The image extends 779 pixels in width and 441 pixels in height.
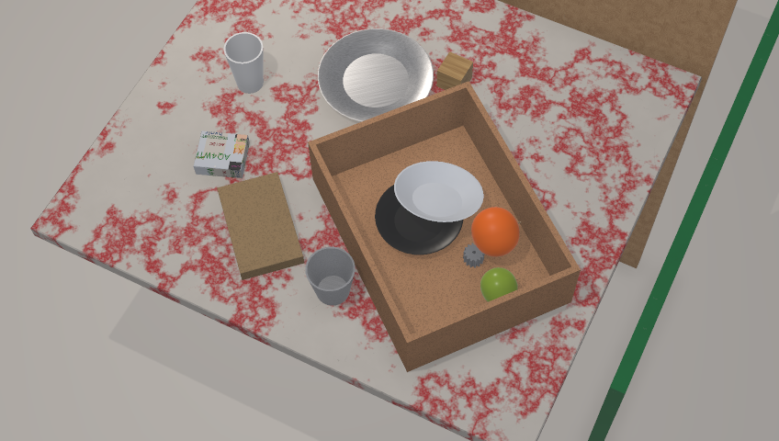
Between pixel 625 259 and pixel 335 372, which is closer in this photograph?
pixel 335 372

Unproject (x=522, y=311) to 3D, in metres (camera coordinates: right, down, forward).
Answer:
(0.214, 0.147, 1.906)

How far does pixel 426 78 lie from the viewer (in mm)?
2171

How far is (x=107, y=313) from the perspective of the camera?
282.2 cm

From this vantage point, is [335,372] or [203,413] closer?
[335,372]

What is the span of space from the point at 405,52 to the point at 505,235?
46.8cm

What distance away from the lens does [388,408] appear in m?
2.70

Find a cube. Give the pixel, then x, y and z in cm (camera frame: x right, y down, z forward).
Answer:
(454,71), at (11.7, -27.0, 214.0)

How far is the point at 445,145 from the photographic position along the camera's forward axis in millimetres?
2117

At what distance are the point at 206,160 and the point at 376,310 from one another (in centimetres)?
40.9

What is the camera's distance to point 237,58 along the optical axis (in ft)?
7.08

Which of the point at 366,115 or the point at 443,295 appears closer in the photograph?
the point at 443,295

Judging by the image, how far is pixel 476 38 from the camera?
7.337ft

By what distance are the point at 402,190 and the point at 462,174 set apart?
0.11 metres

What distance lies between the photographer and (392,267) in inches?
78.71

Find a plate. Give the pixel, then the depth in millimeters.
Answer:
(438, 191), 2033 millimeters

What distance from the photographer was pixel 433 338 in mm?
1837

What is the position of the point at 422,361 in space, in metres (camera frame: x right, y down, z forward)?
(0.052, 0.226, 1.899)

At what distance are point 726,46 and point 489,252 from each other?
1.53 m
